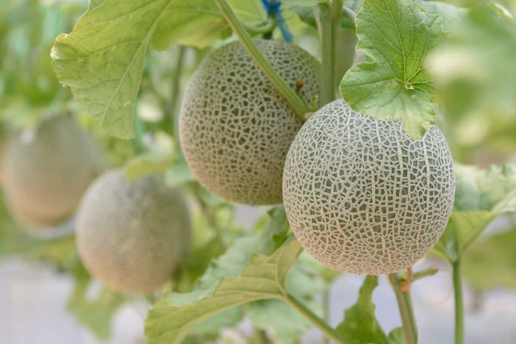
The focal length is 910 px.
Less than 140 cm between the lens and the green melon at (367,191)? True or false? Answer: true
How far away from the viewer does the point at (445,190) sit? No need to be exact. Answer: 77 cm
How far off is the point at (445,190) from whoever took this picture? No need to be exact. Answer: 77 cm
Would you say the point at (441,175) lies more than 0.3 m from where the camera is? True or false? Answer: true
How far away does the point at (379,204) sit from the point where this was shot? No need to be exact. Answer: 75 cm
